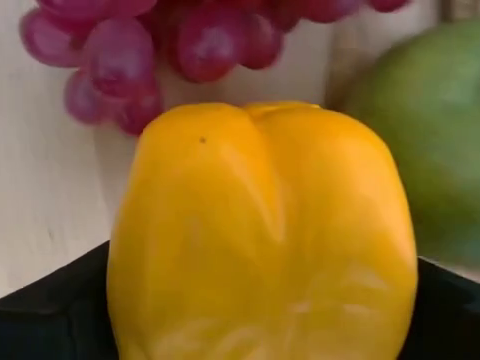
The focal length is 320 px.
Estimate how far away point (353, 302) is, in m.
0.061
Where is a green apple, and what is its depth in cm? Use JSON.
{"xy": [455, 130], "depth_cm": 7.6}
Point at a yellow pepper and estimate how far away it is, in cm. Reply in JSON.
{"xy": [260, 230], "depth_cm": 5.9}
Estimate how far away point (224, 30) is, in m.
0.075
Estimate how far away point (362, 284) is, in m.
0.061
